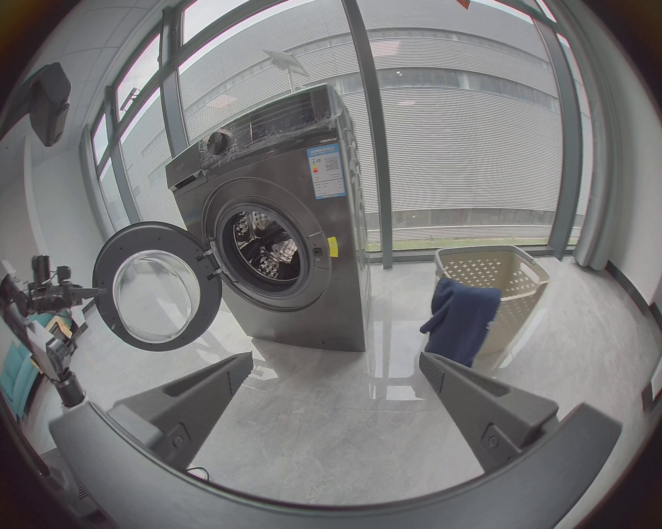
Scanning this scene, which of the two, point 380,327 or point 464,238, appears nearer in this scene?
point 380,327

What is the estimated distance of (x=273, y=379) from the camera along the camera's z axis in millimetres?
628

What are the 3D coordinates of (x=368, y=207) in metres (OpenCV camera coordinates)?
(0.239, -0.370, 1.121)

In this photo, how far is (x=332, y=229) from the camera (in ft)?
1.36

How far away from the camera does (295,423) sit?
0.47 metres

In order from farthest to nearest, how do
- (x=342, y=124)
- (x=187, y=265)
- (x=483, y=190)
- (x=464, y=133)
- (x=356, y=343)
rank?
1. (x=483, y=190)
2. (x=464, y=133)
3. (x=356, y=343)
4. (x=187, y=265)
5. (x=342, y=124)

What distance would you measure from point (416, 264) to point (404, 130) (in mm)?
851

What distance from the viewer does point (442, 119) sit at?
75.8 centimetres

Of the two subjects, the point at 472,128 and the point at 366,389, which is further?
the point at 472,128

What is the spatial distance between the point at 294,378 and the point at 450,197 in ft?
4.33

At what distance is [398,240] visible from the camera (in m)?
1.22

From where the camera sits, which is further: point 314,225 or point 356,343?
point 356,343

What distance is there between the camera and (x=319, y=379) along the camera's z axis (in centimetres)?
60.7

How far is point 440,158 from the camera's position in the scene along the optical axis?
88.5 centimetres

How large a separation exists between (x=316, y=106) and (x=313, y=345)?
2.557 ft

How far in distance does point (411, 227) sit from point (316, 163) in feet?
3.27

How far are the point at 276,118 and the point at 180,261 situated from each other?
1.640 ft

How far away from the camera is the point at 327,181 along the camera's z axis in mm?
358

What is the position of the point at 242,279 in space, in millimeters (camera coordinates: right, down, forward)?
(-318, 55, 604)

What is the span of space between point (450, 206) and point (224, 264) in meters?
1.30

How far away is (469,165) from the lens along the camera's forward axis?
0.85 meters

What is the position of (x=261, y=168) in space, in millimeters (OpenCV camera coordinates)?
(-162, -222, 369)

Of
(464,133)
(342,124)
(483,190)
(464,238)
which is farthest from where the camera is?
(464,238)
